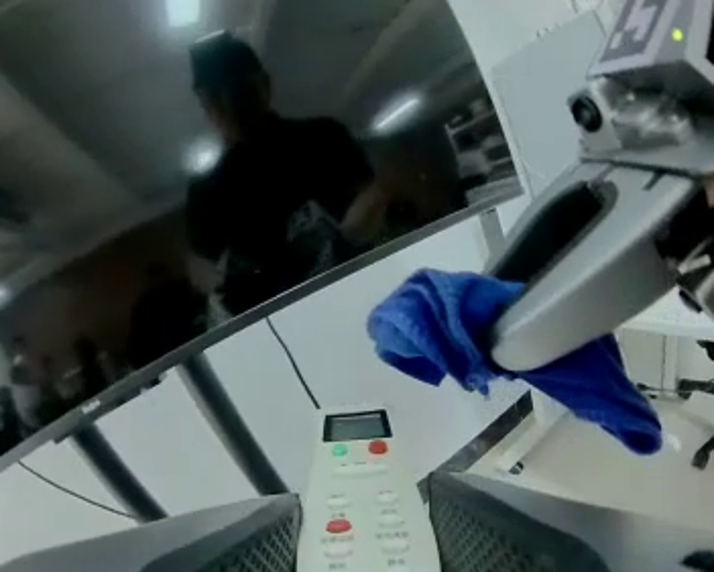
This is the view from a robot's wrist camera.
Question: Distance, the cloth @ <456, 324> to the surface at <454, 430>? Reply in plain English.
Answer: 117.1 cm

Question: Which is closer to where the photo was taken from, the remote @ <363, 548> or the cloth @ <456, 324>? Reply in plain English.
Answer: Going with the remote.

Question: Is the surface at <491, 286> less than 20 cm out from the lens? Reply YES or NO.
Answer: YES

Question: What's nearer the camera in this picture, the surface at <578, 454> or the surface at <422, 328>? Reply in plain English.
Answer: Closer: the surface at <422, 328>

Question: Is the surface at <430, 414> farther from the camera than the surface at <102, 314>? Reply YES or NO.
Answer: YES

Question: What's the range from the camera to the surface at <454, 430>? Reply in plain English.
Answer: 108.6 cm, roughly.

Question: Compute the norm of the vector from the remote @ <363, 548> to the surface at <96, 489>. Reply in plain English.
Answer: Straight line: 102.8 cm.

